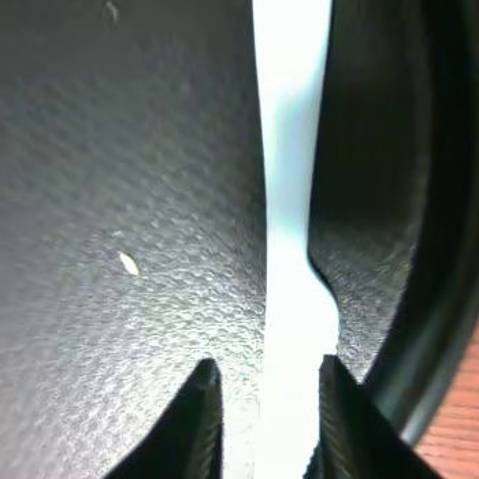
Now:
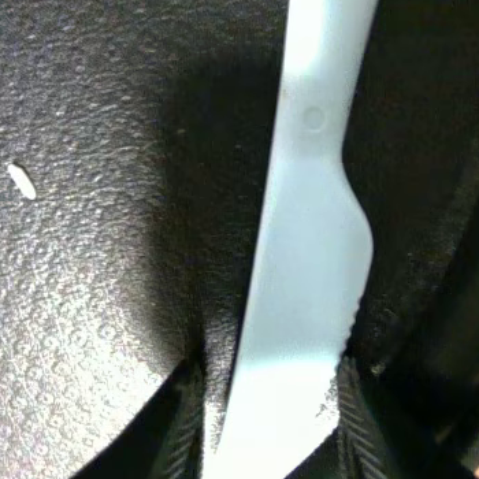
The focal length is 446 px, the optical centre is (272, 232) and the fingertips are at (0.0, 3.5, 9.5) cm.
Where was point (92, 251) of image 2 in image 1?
[165, 309]
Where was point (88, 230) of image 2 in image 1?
[164, 295]
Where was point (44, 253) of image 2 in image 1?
[135, 309]
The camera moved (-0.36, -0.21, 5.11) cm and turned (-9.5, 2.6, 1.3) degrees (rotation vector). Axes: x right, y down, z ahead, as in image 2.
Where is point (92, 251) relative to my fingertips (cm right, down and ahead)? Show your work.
Match in image 1: (165, 309)
Lens distortion: small
Without the rotation = (165, 309) rotated by (9.5, -2.6, -1.3) degrees = (146, 237)
Shift in x = 146 - 92 = 54 px
Pixels from centre = 146 - 272 = -126 px
Depth = (focal length * move right - pixels from centre * move ahead) / shift = (446 * (-0.36) - (-126) * 5.11) / 54 = (-160.56 - (-643.86)) / 54 = 483.3 / 54 = 9.0 cm
Right of the camera = (x - centre x) * depth / focal length = (92 - 272) * 9.0 / 446 = -3.6 cm
Down from the camera = (y - centre y) * depth / focal length = (251 - 232) * 9.0 / 446 = 0.4 cm
Offset = (right, down, depth) - fingertips = (-3.6, 0.4, 9.0) - (0.0, 3.5, 9.5) = (-3.6, -3.1, -0.5) cm
Would closing now pinch that exact spot? no
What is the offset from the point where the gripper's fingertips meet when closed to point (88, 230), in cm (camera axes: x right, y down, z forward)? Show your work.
Match in image 1: (164, 295)
Lens distortion: small
Without the rotation = (164, 295) rotated by (9.5, -2.6, -1.3) degrees = (144, 224)
Shift in x = 144 - 88 = 56 px
Pixels from centre = 144 - 272 = -128 px
Depth = (focal length * move right - pixels from centre * move ahead) / shift = (446 * (-0.36) - (-128) * 5.11) / 56 = (-160.56 - (-654.08)) / 56 = 493.52 / 56 = 8.8 cm
Right of the camera = (x - centre x) * depth / focal length = (88 - 272) * 8.8 / 446 = -3.6 cm
Down from the camera = (y - centre y) * depth / focal length = (230 - 232) * 8.8 / 446 = 0.0 cm
Offset = (right, down, depth) - fingertips = (-3.6, 0.0, 8.8) - (0.0, 3.5, 9.5) = (-3.6, -3.5, -0.7) cm
Would closing now pinch that exact spot? no
